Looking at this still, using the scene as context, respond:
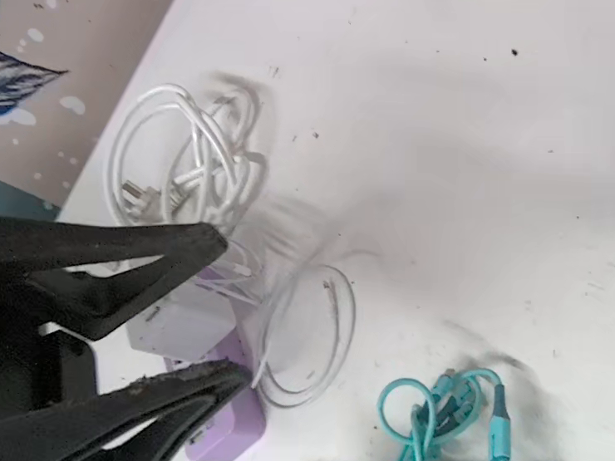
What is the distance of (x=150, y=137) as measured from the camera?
0.655 metres

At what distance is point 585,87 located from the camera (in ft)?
1.126

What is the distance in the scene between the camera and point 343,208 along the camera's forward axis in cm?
44.1

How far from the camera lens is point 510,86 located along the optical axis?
1.250 ft

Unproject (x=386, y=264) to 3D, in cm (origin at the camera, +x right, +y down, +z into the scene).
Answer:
(5.9, 2.4, 39.5)

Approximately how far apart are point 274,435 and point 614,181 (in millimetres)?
281

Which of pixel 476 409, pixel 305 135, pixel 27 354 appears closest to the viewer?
pixel 27 354

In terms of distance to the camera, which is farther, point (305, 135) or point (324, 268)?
point (305, 135)

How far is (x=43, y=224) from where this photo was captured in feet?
0.685

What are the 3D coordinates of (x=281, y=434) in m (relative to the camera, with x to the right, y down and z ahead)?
(-0.016, 0.138, 0.401)

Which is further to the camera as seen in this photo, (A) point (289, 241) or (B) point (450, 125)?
(A) point (289, 241)

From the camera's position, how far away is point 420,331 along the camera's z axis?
35.8cm

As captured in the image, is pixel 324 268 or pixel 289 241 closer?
pixel 324 268

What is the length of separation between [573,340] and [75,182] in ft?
2.193

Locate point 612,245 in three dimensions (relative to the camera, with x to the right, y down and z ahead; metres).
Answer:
(0.176, 0.007, 0.295)

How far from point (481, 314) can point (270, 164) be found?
0.249 m

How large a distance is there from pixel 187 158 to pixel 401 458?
14.87 inches

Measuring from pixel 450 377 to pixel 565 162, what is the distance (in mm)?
147

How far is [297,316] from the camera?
0.432 metres

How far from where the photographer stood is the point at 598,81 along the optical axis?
1.109ft

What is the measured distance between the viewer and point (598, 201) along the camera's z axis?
0.310 metres

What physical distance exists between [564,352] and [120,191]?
0.422 meters

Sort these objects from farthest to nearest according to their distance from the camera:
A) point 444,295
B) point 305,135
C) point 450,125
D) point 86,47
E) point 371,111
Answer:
point 86,47 > point 305,135 > point 371,111 > point 450,125 > point 444,295
